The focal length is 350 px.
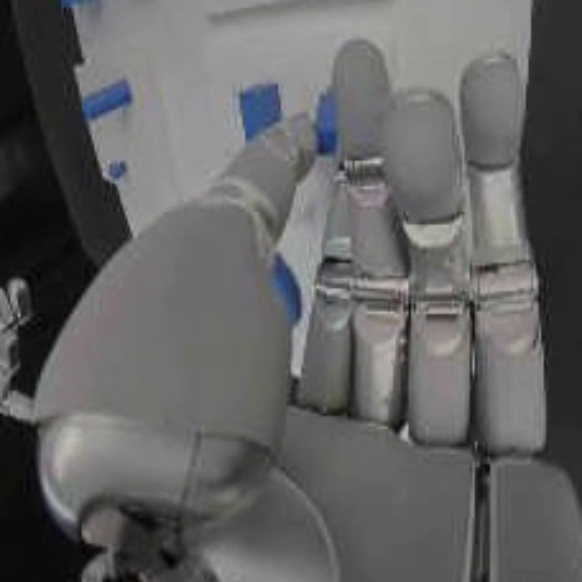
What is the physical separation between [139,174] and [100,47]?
9.7 centimetres

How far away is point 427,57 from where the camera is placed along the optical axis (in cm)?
10.7

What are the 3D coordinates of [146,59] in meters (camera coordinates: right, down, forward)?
(-0.100, -0.123, 0.203)

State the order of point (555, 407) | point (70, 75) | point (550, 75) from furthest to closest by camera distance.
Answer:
point (70, 75), point (555, 407), point (550, 75)

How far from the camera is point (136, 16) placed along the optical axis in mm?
194

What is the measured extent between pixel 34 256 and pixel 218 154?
1.254 m

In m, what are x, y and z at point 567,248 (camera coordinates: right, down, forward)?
(0.100, -0.008, 0.103)

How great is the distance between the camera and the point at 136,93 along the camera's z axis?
21.8 centimetres

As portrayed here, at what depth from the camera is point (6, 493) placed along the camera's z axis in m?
0.620

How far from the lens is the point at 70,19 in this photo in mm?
265

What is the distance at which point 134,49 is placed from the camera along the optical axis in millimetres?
213

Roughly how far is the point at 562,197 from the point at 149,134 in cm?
25.3

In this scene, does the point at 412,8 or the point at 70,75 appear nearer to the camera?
the point at 412,8

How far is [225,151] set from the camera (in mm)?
198

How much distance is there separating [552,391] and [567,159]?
86 millimetres

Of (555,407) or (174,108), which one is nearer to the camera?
(555,407)

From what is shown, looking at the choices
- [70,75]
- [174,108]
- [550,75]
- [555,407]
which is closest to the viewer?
[550,75]

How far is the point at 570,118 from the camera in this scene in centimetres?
8.4

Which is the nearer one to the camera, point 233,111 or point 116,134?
point 233,111

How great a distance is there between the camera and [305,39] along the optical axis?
132 mm

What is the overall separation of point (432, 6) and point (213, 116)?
0.135 meters

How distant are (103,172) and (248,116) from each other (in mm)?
265

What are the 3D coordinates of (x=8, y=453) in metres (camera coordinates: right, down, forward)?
(-0.687, 0.352, 0.685)
